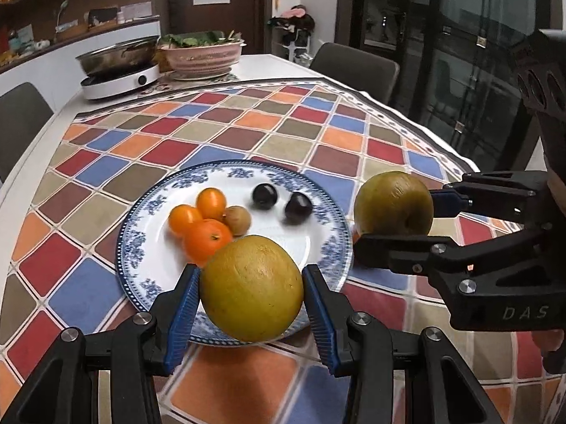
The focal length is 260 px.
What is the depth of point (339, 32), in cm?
150.5
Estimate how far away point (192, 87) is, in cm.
61.7
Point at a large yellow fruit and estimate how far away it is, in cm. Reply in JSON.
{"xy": [250, 282], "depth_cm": 9.8}
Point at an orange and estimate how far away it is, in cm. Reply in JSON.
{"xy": [211, 201], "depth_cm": 23.9}
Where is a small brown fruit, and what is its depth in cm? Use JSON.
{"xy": [236, 217], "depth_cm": 22.7}
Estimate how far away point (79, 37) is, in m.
1.19
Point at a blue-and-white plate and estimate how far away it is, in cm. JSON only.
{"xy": [150, 257], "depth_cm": 21.2}
